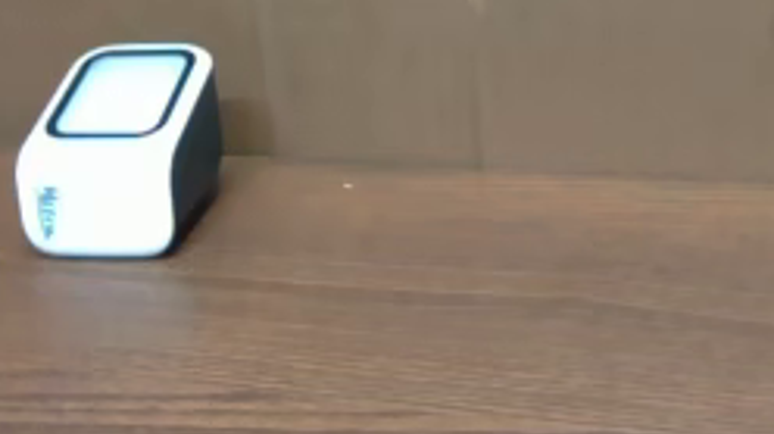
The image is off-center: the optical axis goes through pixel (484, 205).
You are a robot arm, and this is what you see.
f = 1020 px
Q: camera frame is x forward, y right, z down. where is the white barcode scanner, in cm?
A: [54.9, -19.6, -2.9]
